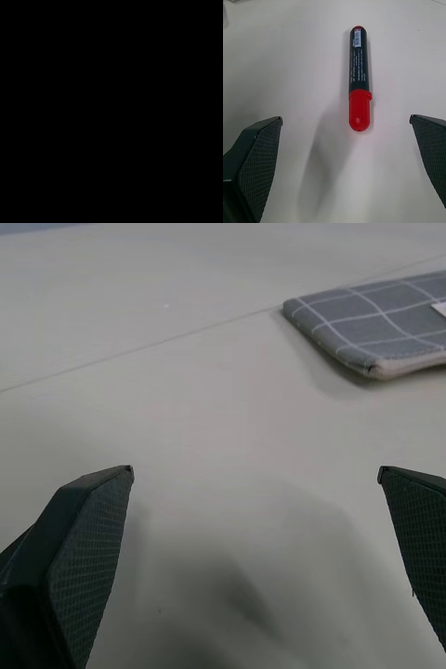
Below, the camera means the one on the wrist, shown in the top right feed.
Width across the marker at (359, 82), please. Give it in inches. 0.6 inches
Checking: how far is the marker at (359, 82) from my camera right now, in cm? 14.7 centimetres
